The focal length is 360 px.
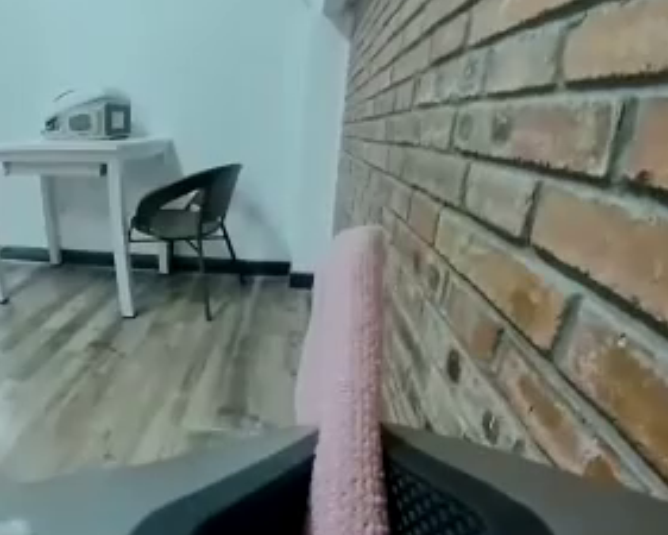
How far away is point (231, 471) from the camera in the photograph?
0.238 ft

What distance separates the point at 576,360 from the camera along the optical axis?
18.9 centimetres

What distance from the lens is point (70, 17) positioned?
148.7 centimetres

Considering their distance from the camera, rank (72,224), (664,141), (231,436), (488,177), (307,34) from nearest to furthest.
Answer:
(664,141) → (488,177) → (231,436) → (307,34) → (72,224)

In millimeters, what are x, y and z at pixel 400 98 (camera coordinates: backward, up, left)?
(-620, 314, -122)

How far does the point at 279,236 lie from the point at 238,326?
63.3 cm

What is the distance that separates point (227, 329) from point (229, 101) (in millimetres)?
1150

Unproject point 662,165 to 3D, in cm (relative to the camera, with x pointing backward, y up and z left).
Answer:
(-13.2, 4.9, -15.9)

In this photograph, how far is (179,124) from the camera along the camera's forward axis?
176.0 cm

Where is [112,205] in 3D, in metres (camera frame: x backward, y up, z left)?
(-1.351, 0.249, 0.914)

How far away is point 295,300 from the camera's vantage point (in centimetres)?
186.4

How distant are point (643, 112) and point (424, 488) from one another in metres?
0.20

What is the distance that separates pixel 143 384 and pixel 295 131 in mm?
1373

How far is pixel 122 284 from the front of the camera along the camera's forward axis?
4.875 ft

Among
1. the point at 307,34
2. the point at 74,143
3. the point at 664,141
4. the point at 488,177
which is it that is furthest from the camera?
the point at 307,34

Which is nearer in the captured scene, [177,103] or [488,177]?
[488,177]

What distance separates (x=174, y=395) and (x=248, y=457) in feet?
4.00

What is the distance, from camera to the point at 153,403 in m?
1.07

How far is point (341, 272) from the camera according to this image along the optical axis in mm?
125

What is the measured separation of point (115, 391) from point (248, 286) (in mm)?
971

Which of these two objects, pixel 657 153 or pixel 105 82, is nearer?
pixel 657 153

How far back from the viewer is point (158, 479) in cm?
6.4

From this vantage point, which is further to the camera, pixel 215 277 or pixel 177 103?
pixel 215 277
